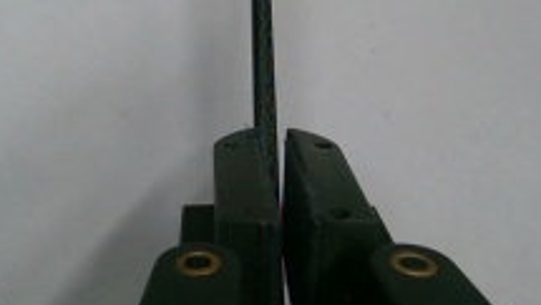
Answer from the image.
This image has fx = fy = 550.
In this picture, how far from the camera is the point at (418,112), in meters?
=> 0.155 meters
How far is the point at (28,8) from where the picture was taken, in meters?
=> 0.146 meters
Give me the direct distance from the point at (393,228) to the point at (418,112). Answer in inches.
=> 1.4 inches
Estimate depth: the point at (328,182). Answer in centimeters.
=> 8.8 centimeters
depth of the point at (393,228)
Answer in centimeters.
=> 13.8 centimeters
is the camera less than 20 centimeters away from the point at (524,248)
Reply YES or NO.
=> YES
